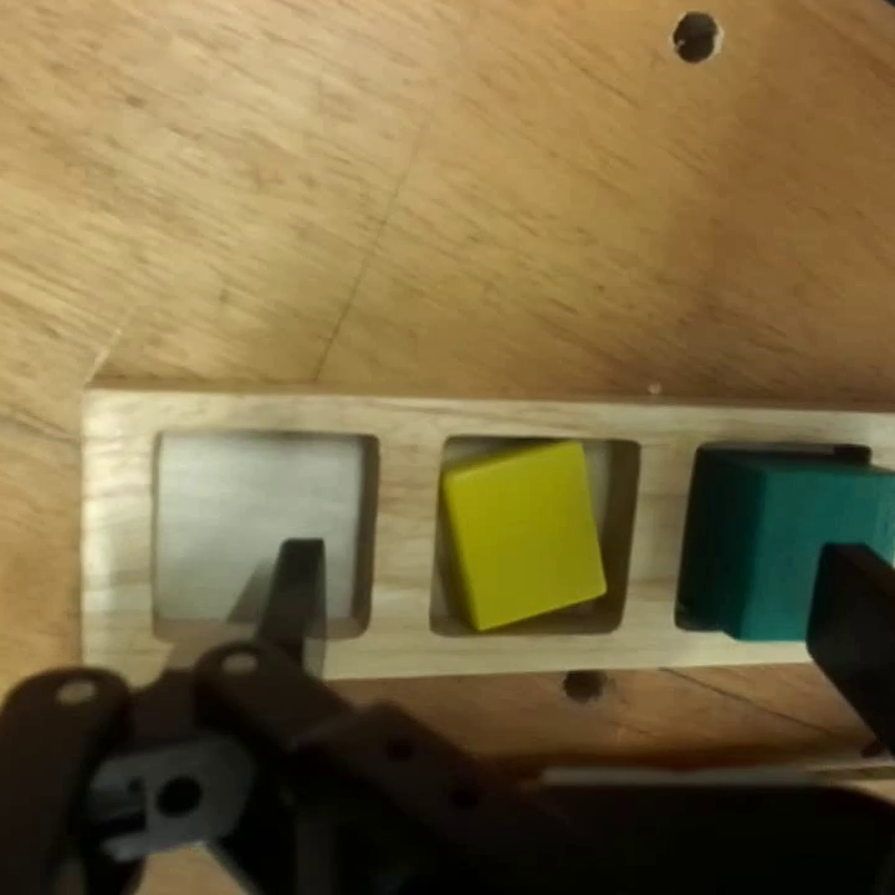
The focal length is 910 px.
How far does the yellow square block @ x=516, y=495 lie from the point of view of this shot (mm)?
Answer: 166 mm
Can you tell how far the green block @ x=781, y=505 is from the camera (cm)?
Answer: 16.2 cm
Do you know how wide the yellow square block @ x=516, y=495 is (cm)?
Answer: 2.7 cm
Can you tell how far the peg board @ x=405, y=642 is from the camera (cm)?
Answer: 17.2 cm
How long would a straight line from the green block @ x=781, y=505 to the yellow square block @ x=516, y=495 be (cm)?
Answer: 4.7 cm
